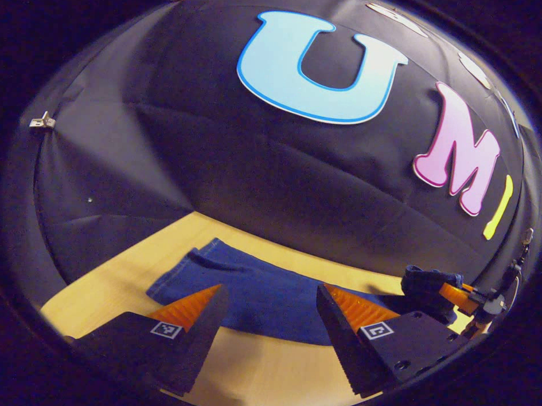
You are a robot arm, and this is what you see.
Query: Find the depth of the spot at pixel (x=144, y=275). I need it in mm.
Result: The spot at pixel (x=144, y=275) is at a depth of 240 millimeters.
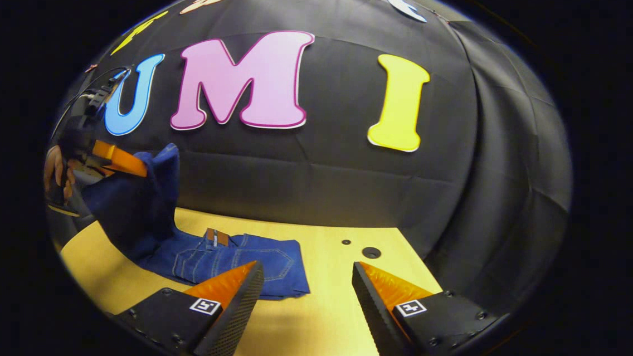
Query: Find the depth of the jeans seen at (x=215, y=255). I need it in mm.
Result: The jeans seen at (x=215, y=255) is at a depth of 323 millimeters.
